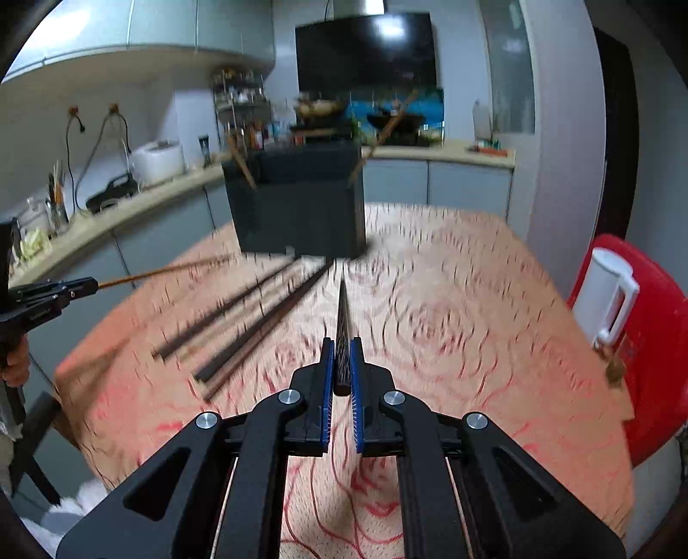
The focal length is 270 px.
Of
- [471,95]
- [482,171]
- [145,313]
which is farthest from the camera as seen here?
[471,95]

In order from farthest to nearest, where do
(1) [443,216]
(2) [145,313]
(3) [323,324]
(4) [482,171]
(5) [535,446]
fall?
(4) [482,171] > (1) [443,216] > (2) [145,313] > (3) [323,324] > (5) [535,446]

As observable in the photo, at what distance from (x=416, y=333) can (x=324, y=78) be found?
65.81 inches

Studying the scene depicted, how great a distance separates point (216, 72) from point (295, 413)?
1797mm

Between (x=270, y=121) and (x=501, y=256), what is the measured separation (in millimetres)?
1811

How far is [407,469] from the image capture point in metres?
0.05

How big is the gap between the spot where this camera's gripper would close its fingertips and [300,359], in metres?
0.12

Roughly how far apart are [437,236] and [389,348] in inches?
11.05

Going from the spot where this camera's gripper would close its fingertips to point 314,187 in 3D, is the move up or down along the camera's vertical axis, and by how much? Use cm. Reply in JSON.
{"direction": "up", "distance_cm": 16.3}

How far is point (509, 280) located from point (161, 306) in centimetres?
49.1

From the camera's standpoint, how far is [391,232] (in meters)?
0.47

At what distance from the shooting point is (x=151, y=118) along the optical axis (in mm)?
1000

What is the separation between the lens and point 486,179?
96.6cm

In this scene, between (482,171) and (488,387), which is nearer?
(488,387)

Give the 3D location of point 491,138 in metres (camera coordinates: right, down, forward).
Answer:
(0.870, -0.833, 1.194)

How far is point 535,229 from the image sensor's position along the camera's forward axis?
2.484 feet

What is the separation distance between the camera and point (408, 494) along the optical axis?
0.04 metres

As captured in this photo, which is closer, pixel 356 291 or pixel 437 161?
pixel 356 291

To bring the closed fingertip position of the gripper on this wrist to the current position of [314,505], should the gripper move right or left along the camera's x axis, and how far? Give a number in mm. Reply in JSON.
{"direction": "left", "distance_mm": 18}

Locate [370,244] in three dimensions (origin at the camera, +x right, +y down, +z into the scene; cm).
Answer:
(4.7, -6.2, 43.1)

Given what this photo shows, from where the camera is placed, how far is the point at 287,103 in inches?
59.82

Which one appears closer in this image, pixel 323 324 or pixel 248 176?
pixel 323 324

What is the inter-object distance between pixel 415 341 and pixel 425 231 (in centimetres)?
28.1

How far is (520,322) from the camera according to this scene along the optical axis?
242 millimetres

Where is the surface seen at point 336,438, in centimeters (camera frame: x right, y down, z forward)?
(-0.4, 11.1, 16.4)

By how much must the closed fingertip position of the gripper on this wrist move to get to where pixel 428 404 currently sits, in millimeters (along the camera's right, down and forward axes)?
(65, 58, 51)

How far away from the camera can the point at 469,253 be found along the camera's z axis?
38.7cm
